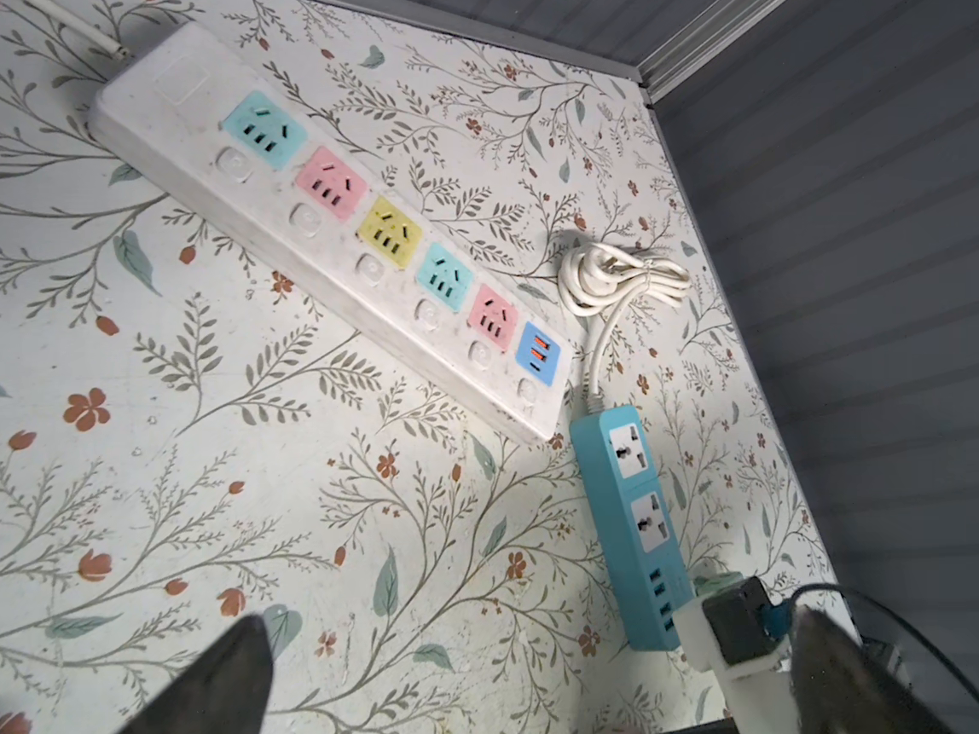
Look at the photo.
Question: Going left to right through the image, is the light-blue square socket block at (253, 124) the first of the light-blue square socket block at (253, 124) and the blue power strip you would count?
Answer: yes

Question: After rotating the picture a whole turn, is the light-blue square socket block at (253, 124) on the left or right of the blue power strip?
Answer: left

